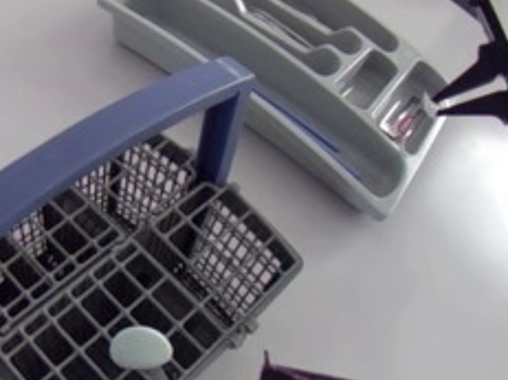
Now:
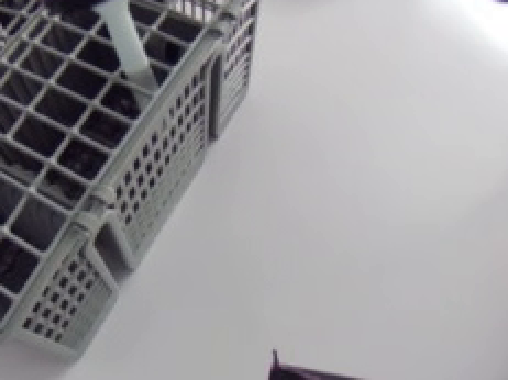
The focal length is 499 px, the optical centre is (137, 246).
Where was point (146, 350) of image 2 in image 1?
out of view
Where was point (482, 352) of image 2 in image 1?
out of view
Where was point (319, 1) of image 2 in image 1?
[329, 254]
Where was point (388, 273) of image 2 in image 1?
out of view
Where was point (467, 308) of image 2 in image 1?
out of view
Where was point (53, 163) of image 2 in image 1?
out of view
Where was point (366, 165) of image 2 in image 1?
out of view
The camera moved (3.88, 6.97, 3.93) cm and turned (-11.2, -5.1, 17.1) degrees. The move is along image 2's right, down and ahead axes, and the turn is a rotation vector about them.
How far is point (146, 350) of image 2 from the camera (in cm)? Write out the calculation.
Match in image 1: out of view, so can't triangulate
Estimated depth ≈ 27.5 cm
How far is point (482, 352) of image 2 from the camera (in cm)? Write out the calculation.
Match in image 1: out of view, so can't triangulate
Estimated depth ≈ 24.9 cm
